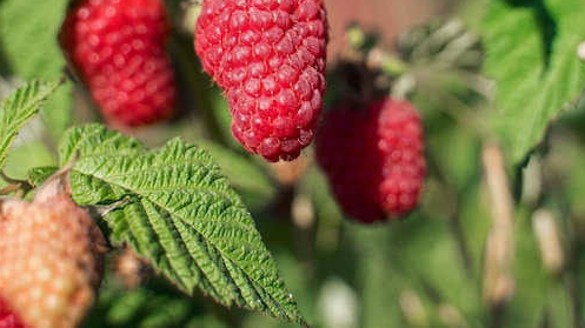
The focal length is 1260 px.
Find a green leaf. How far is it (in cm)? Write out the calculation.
Position in the image: (179, 216)
Opposite edges: (71, 129), (304, 320)
Size in pixels = sqrt((304 - 71)**2 + (320 - 129)**2) = 301 px
Actual size ~ 4.3 cm
Distance from the camera = focal length * actual size / size in pixels = 1260 * 4.3 / 301 = 18.0 cm
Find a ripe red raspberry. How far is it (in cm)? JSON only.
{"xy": [266, 58], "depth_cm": 18.7}
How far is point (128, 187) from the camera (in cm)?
18.4
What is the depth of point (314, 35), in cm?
19.0
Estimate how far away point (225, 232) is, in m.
0.179
